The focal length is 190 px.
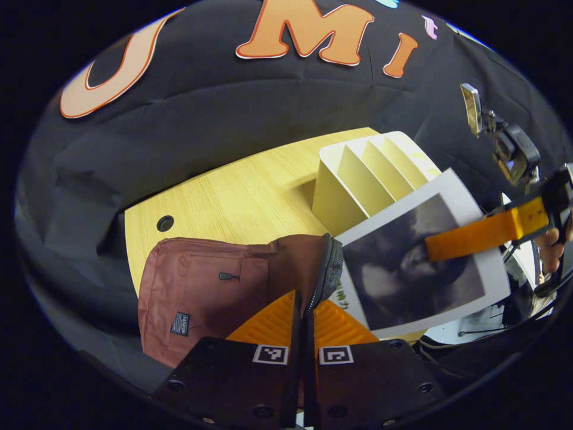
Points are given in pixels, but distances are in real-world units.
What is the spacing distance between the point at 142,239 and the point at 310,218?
1.615ft

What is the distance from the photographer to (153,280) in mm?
267

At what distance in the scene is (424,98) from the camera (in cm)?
56.6

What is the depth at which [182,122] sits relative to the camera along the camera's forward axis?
1.173ft

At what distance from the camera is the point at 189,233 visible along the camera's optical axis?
17.96 inches

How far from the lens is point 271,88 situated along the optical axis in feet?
1.29

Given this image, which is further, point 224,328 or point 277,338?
point 224,328

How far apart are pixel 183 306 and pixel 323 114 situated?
29.30 inches

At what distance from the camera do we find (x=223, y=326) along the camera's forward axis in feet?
0.82

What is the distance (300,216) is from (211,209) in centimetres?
24.9

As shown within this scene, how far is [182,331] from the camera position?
0.22m

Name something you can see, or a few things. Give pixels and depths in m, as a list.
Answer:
- schoolbag (205, 289): 0.285 m
- wooden bench (240, 197): 0.537 m

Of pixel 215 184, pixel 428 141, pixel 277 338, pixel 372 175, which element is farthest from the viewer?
pixel 428 141

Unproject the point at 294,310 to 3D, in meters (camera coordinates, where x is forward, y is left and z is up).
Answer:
(0.110, -0.004, -0.071)

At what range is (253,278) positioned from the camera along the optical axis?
312 millimetres

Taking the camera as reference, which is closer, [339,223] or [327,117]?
[339,223]

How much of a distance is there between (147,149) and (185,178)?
8.06 inches

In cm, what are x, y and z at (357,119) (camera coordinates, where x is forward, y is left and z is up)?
(70.0, -30.3, 47.8)
